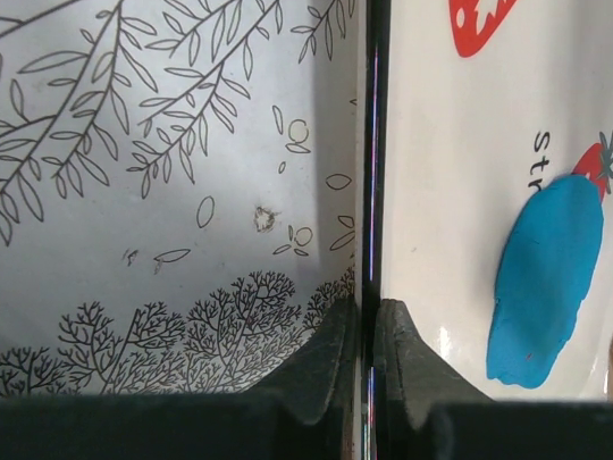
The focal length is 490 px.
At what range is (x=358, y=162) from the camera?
0.452 ft

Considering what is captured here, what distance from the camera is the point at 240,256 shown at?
0.126m

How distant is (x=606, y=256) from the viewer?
10.27 inches

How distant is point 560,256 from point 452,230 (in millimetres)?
90

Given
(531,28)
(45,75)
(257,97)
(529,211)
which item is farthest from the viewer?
(529,211)

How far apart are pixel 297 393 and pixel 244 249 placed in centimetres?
5.6

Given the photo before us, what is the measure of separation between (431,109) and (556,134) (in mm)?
79

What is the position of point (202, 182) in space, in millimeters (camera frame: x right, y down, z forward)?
(-23, -11, 115)

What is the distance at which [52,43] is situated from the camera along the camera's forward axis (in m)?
0.092

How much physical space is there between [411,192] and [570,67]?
93mm

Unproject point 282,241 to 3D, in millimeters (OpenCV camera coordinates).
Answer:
(-6, 3, 132)

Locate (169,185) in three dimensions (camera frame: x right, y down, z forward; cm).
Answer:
(-2.9, -0.9, 11.1)

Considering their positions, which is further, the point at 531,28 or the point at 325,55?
the point at 531,28

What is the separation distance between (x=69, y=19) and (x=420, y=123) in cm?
9.1

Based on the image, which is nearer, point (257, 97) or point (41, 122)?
point (41, 122)

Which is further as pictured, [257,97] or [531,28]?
[531,28]

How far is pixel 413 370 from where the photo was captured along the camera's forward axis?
0.277 ft

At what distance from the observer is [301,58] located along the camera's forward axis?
119 millimetres

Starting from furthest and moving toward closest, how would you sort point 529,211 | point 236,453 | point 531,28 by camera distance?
point 529,211, point 531,28, point 236,453

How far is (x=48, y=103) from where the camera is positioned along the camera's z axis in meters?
0.094

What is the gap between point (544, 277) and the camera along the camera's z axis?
220 mm

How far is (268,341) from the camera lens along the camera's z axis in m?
0.139
